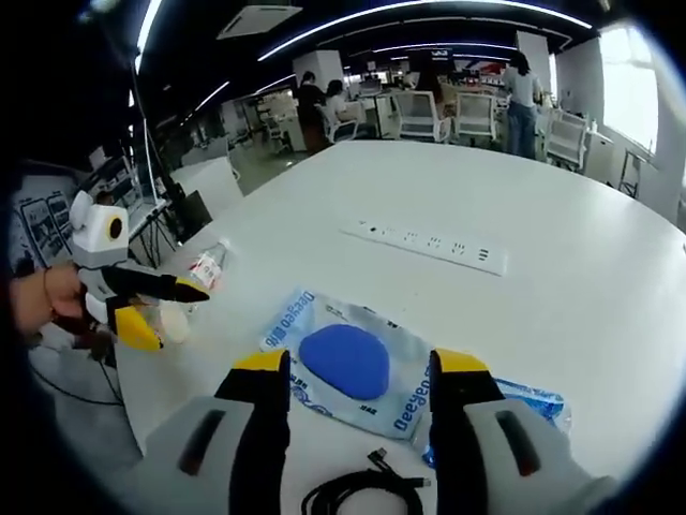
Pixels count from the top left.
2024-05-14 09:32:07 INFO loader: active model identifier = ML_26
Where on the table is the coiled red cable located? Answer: The coiled cable is black, not red; it lies at the near edge, between the gripper fingers.
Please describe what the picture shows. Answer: A wide-angle view shows a gripper with yellow-tipped black fingers over a white table bearing a blue object on a printed packet, a power strip and a black cable, with a second gripper at the left and people in an office behind.
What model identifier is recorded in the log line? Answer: ML_26
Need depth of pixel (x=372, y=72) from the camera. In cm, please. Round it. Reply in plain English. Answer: 260cm.
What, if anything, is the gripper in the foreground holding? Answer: The gripper in the foreground does not appear to be holding anything.
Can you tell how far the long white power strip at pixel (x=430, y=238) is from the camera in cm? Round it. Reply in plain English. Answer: It's roughly 36cm from the lens.
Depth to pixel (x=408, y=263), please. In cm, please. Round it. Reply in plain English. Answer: That's 33cm.
